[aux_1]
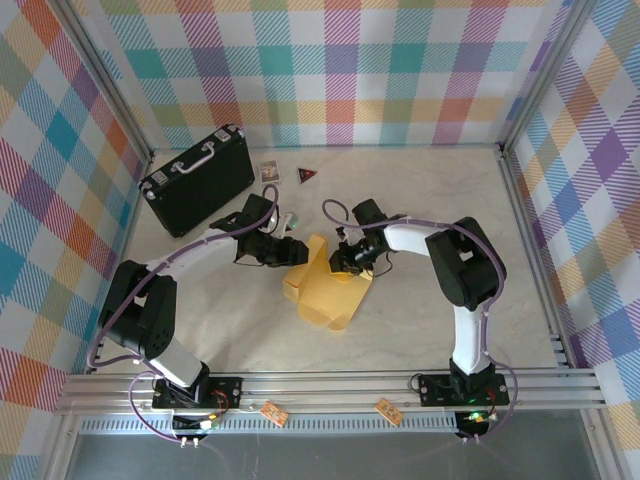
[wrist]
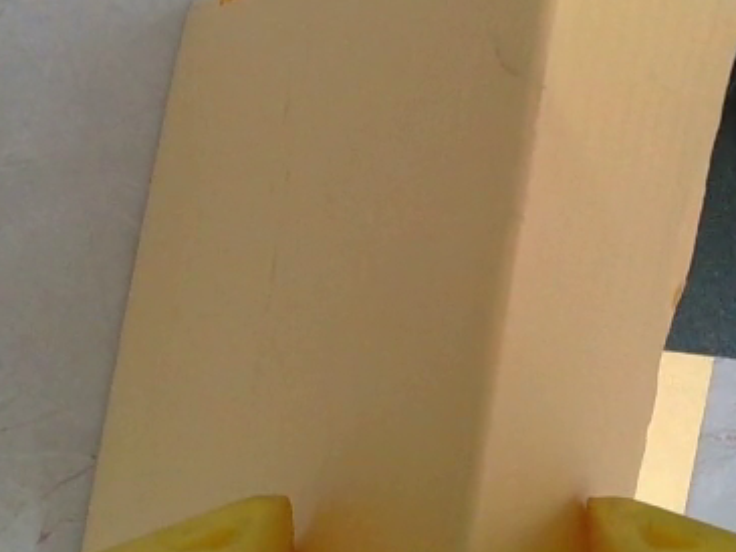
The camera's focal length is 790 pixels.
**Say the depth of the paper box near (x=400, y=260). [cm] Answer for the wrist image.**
Approximately 8.6 centimetres

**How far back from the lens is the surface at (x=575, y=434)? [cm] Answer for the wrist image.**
Approximately 8.5 centimetres

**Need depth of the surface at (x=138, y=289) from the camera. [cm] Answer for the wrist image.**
Approximately 15.1 centimetres

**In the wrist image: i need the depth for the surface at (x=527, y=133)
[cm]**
Approximately 7.4 centimetres

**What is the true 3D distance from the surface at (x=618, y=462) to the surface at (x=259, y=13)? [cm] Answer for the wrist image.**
Approximately 8.4 centimetres

